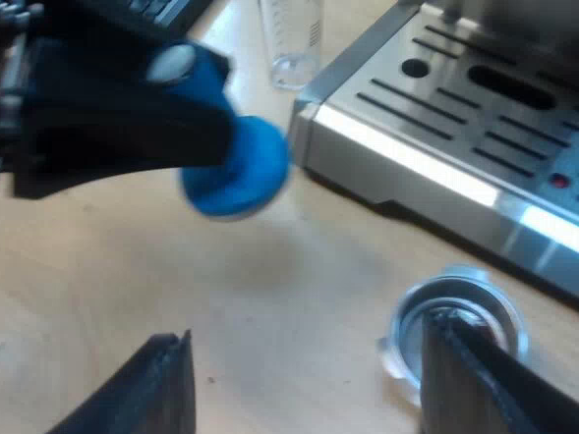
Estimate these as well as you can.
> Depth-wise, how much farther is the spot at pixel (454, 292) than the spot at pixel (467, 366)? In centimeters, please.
approximately 18.4 centimetres
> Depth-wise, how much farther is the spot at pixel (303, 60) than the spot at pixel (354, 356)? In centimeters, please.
approximately 11.5 centimetres
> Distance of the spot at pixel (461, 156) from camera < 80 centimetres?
yes
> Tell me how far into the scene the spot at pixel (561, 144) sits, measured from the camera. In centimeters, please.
approximately 33.4 centimetres
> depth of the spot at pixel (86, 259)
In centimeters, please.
approximately 37.4 centimetres
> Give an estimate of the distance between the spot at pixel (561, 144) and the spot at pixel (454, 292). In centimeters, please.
approximately 11.9 centimetres
